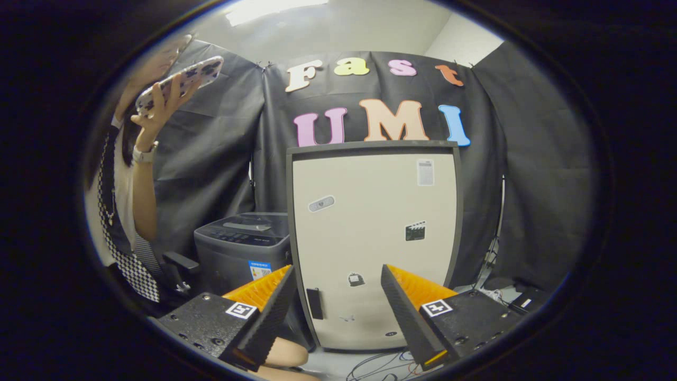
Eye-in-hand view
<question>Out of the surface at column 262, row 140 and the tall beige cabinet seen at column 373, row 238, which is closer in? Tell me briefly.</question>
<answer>The tall beige cabinet seen at column 373, row 238 is the nearer one.</answer>
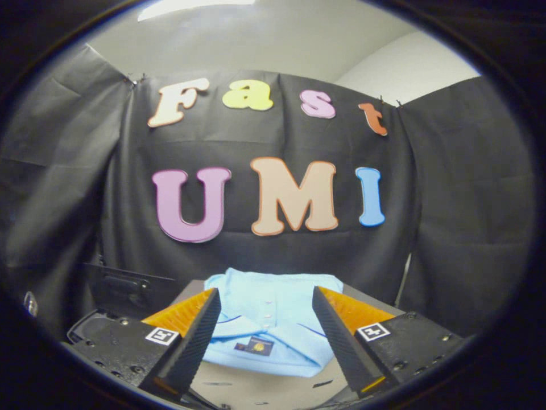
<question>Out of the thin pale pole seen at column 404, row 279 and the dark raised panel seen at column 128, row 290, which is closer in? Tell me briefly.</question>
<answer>The dark raised panel is the nearer one.</answer>
